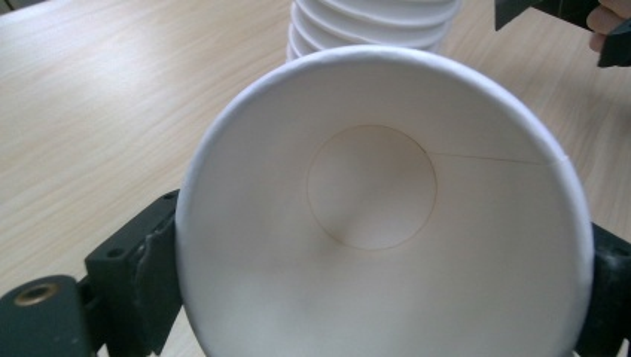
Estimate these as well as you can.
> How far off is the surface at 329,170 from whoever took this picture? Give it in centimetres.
I'd estimate 11.7 centimetres.
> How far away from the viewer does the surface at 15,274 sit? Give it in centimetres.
The camera is 19.6 centimetres from the surface at 15,274.
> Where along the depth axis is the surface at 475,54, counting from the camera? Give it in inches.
Depth: 14.8 inches.
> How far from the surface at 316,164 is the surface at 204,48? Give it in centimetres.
It's about 27.8 centimetres.
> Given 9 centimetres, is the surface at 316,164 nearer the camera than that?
No
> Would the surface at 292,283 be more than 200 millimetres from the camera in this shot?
No
